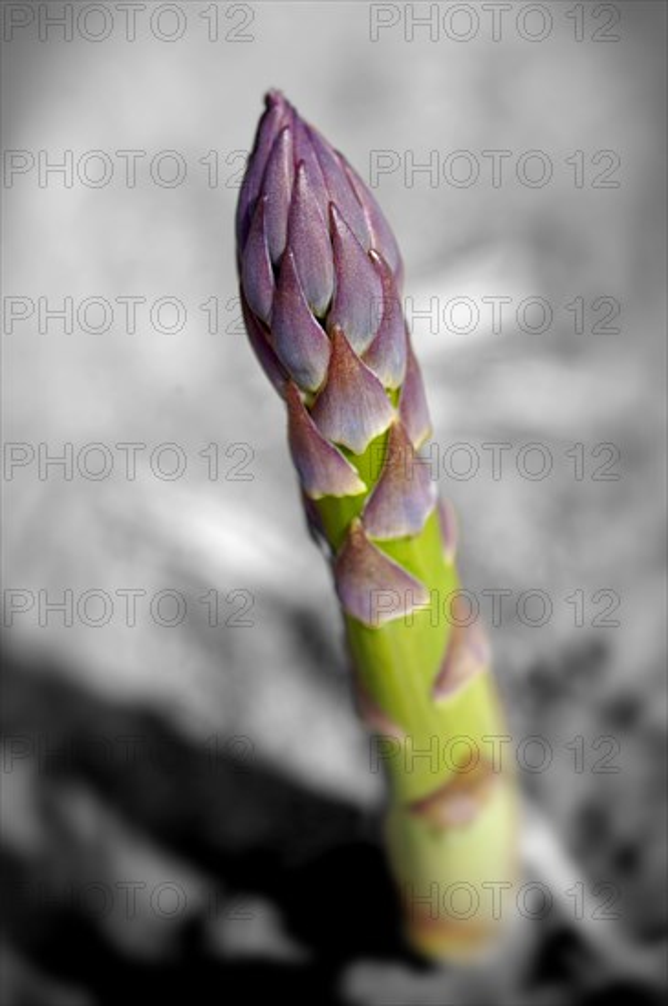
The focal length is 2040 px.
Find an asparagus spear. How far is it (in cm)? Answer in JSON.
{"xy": [376, 524], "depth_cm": 22.1}
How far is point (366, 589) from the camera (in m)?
0.225
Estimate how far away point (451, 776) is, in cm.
25.2
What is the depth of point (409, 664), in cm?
23.6
